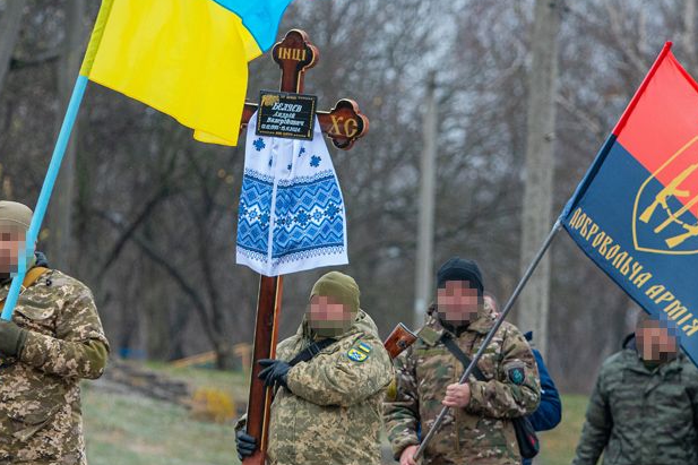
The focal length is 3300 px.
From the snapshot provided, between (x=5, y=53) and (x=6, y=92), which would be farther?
(x=6, y=92)

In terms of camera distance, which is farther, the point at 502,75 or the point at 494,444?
the point at 502,75

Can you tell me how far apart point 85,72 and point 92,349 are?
162 centimetres

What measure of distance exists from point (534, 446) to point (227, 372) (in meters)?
38.1

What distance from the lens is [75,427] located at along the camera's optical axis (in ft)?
46.4

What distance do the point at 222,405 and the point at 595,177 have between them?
28.3 metres

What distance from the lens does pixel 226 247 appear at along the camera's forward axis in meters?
74.2

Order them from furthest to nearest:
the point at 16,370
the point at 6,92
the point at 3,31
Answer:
the point at 6,92 → the point at 3,31 → the point at 16,370

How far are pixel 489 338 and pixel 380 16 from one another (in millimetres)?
48708

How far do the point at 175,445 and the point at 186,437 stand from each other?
54.2 inches

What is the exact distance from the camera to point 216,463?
127 feet

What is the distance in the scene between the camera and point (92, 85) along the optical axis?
5568cm

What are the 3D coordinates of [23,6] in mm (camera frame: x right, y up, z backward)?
(-3874, 2689, -39356)

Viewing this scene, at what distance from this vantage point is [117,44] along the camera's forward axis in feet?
50.8

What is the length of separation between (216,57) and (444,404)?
2309 millimetres

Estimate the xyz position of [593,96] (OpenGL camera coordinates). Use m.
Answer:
(5.14, 2.85, -69.34)

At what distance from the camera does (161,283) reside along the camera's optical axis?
79.5 m

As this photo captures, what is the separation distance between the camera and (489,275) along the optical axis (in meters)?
73.6

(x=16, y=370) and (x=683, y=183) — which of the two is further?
(x=683, y=183)

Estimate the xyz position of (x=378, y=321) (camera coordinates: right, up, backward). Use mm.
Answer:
(667, -2027, -74783)

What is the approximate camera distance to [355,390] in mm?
15472

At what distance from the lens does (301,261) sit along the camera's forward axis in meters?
16.7

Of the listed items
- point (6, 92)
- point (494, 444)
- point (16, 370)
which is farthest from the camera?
point (6, 92)
